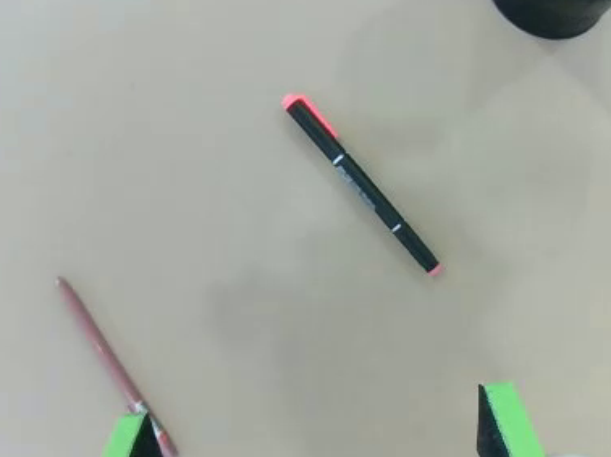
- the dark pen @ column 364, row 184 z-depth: 33.7 centimetres
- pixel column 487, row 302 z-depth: 34.1 centimetres
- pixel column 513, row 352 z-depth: 34.0 centimetres
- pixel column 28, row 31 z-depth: 37.0 centimetres
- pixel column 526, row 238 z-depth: 33.7 centimetres
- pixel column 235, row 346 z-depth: 36.1 centimetres
